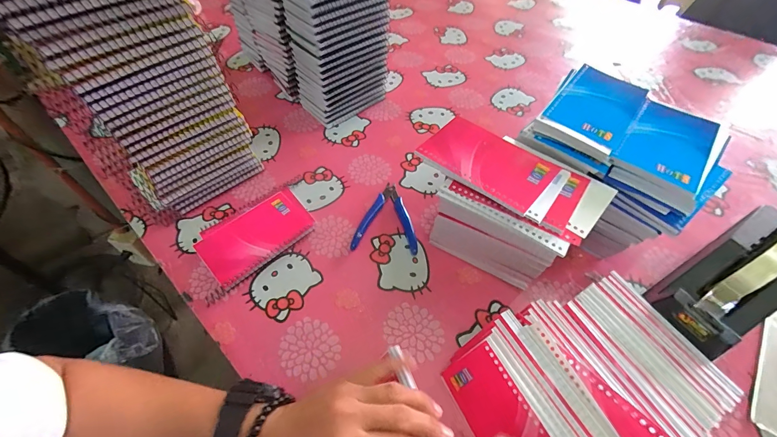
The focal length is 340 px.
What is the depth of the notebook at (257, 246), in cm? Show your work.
Endpoints: (205, 300), (314, 220)
True size ≈ 17.9 cm
Size in the image = sqrt((314 - 205)^2 + (300 - 220)^2) = 135 px
Distance from the camera = focal length * true size / size in the image = 340 * 17.9 / 135 = 45.1 cm
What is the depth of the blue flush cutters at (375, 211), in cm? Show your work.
Endpoints: (393, 185), (350, 250)
True size ≈ 10.7 cm
Size in the image = sqrt((393 - 350)^2 + (250 - 185)^2) = 78 px
Distance from the camera = focal length * true size / size in the image = 340 * 10.7 / 78 = 46.6 cm
